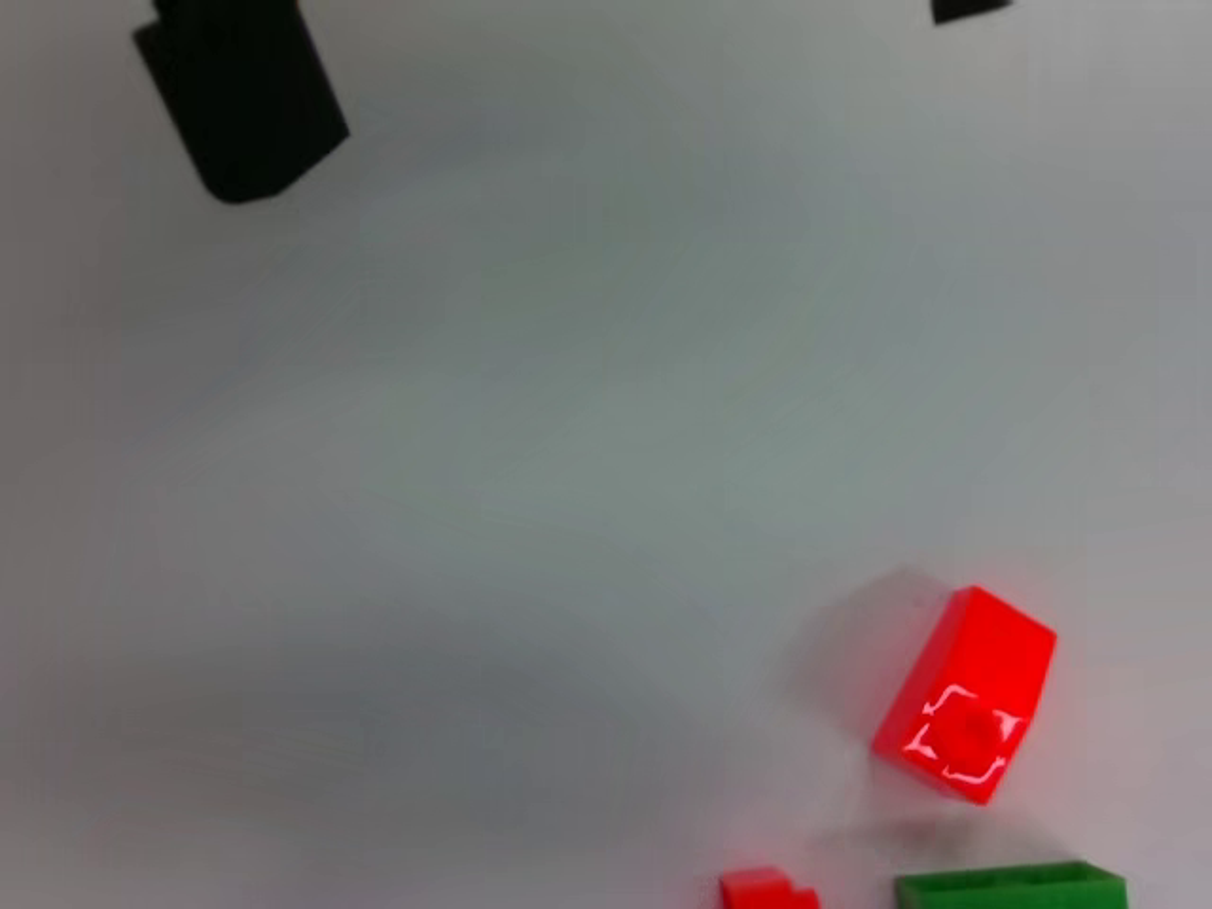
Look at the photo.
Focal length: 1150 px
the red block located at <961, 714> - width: 1.9 centimeters.
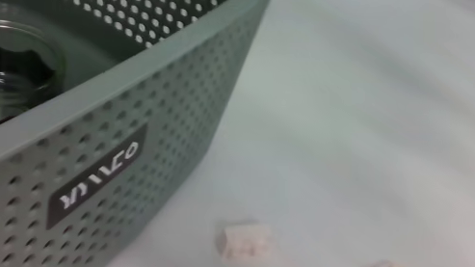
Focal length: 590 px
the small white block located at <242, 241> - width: 2.2 centimeters.
